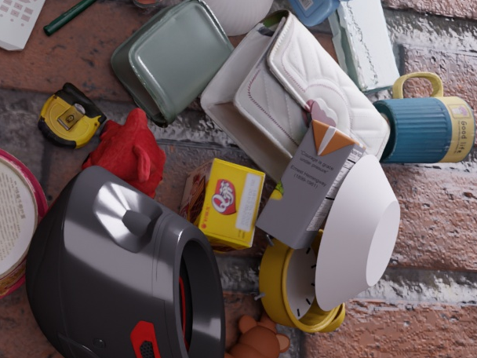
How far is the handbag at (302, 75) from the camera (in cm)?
82.1
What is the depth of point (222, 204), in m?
0.765
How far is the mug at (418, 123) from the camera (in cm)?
89.0
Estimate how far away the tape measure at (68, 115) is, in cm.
80.5
